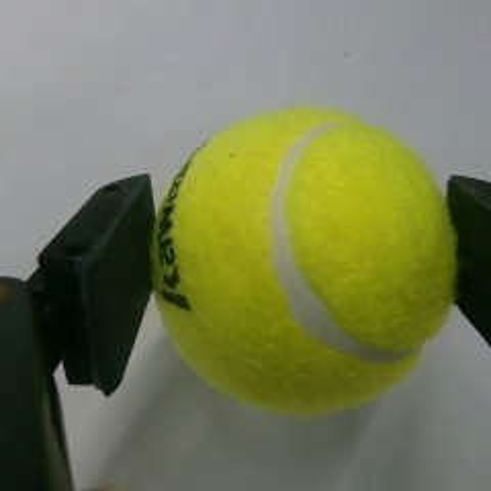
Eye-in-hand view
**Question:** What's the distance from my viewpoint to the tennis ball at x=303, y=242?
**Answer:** 8 centimeters from the camera.

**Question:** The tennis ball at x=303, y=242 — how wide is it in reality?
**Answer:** The tennis ball at x=303, y=242: about 7 centimeters.

